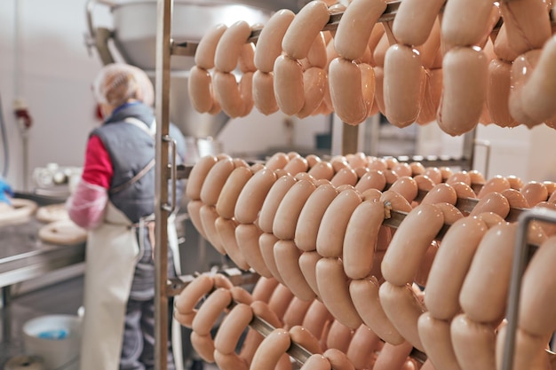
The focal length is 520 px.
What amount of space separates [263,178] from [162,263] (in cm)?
40

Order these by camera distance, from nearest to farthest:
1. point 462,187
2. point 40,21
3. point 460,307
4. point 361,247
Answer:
point 460,307, point 361,247, point 462,187, point 40,21

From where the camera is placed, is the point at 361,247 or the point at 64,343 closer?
the point at 361,247

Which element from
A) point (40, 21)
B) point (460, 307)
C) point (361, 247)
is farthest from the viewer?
point (40, 21)

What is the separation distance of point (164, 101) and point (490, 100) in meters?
0.66

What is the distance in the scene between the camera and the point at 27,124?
2.69m

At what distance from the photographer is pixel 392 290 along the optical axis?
2.04 feet

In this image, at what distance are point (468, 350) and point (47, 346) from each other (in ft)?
5.44

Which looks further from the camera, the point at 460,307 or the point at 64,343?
the point at 64,343

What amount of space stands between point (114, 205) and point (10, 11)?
1.46 meters

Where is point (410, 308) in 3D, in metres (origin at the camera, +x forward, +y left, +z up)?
(0.63, -0.16, -0.15)

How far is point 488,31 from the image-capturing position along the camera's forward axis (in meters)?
0.55

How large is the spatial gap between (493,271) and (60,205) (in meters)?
2.07

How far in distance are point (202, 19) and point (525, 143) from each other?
216 centimetres

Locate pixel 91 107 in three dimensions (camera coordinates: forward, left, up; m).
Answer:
(3.09, 1.09, 0.45)

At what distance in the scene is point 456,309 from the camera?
0.57 m

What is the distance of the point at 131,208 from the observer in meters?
1.80

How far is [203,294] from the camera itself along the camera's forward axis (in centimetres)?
110

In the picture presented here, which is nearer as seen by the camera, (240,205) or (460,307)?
(460,307)

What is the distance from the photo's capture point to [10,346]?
2385 millimetres

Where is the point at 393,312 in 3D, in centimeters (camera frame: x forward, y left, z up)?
(63, -14, -15)

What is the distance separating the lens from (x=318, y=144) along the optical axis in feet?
14.2

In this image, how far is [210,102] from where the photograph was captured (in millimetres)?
1022
